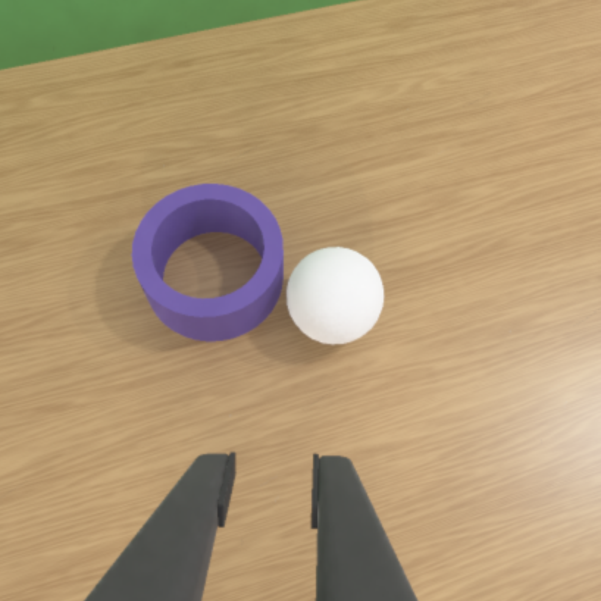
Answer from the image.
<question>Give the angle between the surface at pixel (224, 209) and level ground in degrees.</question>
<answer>89 degrees</answer>
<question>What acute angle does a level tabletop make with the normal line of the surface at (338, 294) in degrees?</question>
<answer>68 degrees</answer>
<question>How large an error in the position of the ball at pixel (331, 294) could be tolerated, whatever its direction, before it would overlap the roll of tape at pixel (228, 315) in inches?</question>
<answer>0.3 inches</answer>
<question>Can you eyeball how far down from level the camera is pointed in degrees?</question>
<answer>67 degrees</answer>
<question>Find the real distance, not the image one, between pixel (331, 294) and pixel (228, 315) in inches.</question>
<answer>2.7 inches</answer>
